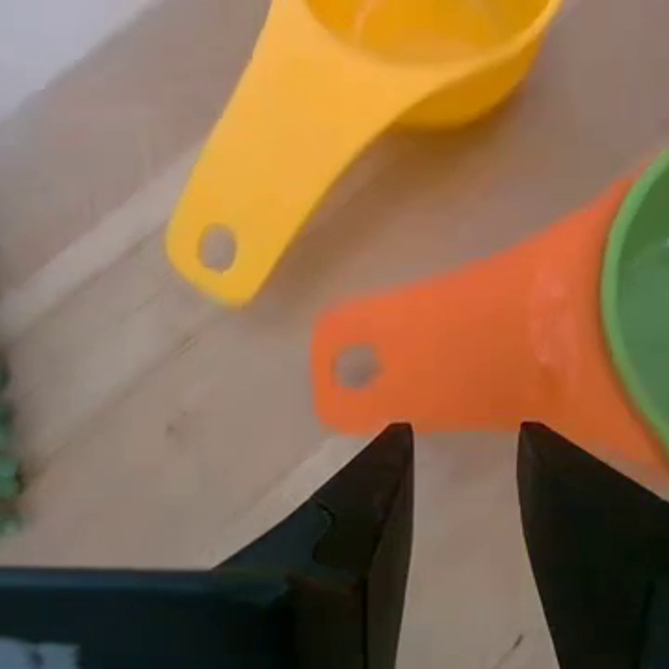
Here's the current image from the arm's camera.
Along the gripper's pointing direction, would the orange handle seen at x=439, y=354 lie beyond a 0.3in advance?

Yep.

